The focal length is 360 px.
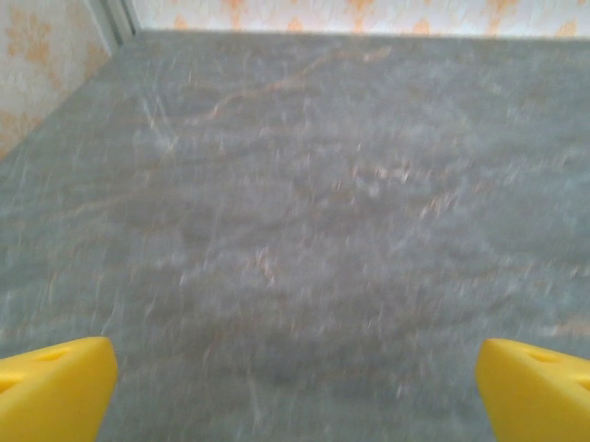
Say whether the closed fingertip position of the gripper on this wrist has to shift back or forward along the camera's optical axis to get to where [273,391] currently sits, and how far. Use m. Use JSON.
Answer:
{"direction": "forward", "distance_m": 0.061}

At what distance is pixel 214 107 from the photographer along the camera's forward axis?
0.30 meters

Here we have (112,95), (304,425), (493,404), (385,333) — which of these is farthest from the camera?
(112,95)

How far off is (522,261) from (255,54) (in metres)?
0.30

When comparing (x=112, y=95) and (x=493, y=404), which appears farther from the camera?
(x=112, y=95)

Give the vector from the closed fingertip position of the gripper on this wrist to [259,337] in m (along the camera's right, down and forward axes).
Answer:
(-0.016, 0.020, 0.077)

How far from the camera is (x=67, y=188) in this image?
0.819ft

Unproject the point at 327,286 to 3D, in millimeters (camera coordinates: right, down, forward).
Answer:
(19, 33, 186)

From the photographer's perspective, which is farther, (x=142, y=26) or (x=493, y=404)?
(x=142, y=26)

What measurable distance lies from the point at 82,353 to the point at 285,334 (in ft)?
0.34

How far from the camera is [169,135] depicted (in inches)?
11.11

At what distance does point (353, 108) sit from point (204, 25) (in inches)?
10.02

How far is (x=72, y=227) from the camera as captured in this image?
0.738 ft

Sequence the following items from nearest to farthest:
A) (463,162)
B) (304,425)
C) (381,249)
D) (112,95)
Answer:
1. (304,425)
2. (381,249)
3. (463,162)
4. (112,95)

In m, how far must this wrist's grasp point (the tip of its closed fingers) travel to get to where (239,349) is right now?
0.08

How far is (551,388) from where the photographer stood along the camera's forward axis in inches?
2.69

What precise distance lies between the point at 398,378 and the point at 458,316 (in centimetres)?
4.4

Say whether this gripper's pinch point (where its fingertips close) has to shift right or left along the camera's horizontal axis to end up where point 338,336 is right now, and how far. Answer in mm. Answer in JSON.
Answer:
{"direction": "right", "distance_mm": 21}

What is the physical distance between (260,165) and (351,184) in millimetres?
65

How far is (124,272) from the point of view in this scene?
0.20 m

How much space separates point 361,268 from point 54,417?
0.484 feet

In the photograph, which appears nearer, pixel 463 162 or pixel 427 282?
pixel 427 282

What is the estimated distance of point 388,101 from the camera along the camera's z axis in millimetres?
293

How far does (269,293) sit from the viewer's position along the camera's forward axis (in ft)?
0.61

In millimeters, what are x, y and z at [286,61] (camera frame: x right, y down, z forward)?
(-4, -156, 350)

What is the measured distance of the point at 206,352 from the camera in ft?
0.55

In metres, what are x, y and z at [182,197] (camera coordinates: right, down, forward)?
(-0.070, -0.016, 0.236)
